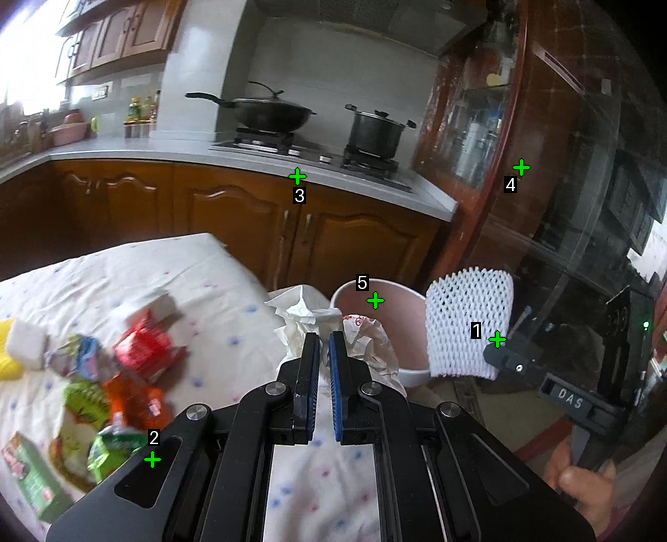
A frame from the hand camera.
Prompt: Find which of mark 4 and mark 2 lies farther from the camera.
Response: Mark 4

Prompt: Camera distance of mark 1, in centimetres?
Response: 17.7 cm

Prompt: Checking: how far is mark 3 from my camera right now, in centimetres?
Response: 71.7 cm

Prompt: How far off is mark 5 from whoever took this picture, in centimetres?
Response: 46.4 cm

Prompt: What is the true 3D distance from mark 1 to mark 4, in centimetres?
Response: 65.6 cm

